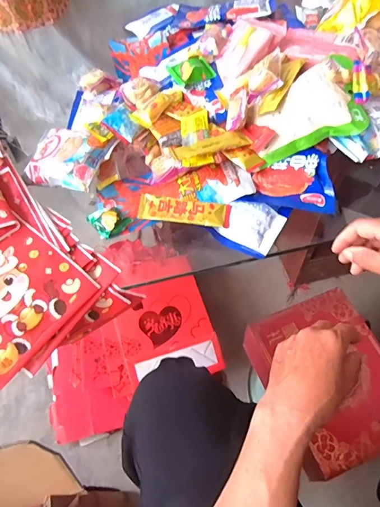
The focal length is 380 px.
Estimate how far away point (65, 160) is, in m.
0.485
